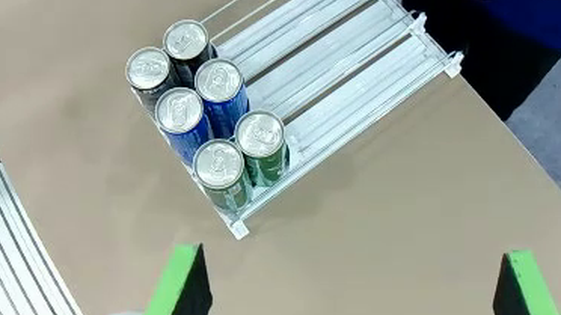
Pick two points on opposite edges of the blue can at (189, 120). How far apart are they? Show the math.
Physical span ≈ 4.6 cm
Opposite edges: (166, 136), (203, 112)
Span in pixels = √((203 - 166)² + (136 - 112)²) = 44 px
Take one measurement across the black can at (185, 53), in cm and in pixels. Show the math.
Physical span ≈ 4.8 cm
Opposite edges: (171, 61), (209, 42)
Span in pixels = √((209 - 171)² + (61 - 42)²) = 42 px
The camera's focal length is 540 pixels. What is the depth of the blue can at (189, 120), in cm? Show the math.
Distance = focal length × physical span / span in pixels = 540 × 4.6 / 44 = 56.5 cm
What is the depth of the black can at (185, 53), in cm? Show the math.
Distance = focal length × physical span / span in pixels = 540 × 4.8 / 42 = 61.7 cm
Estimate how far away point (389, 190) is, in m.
0.679
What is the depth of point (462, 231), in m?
0.666
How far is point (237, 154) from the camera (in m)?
0.536
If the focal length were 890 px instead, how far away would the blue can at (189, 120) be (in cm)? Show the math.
Distance = focal length × physical span / span in pixels = 890 × 4.6 / 44 = 93.0 cm
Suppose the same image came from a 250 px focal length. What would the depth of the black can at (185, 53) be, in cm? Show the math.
Distance = focal length × physical span / span in pixels = 250 × 4.8 / 42 = 28.6 cm
